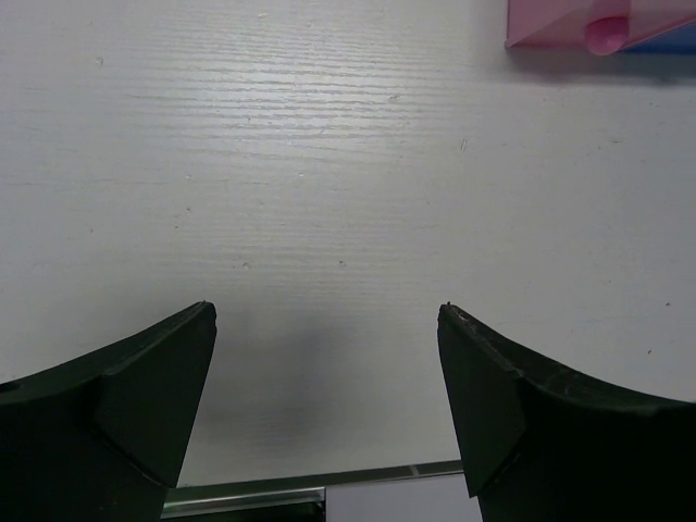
approach-axis distance from the fingertips to the pink bin at (603, 27) (millimetres) = 144
the pink bin at (603, 27) L/R of the jaws = right
